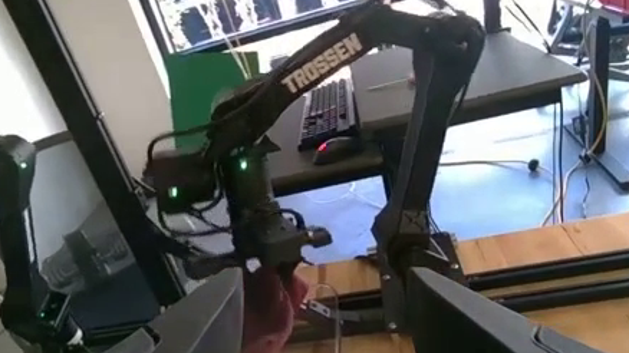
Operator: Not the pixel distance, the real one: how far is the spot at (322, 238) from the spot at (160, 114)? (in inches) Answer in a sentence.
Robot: The straight-line distance between the spot at (322, 238) and the spot at (160, 114) is 114.5 in.
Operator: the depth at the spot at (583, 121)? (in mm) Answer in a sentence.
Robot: Along the camera's viewing axis, the spot at (583, 121) is 2672 mm out.
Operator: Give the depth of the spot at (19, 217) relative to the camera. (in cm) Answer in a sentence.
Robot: The depth of the spot at (19, 217) is 62.3 cm.
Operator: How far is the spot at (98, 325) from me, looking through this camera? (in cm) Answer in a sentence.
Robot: The range from the camera to the spot at (98, 325) is 81.4 cm.
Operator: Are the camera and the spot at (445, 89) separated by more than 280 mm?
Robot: yes
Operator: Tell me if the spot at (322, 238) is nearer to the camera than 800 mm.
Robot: yes
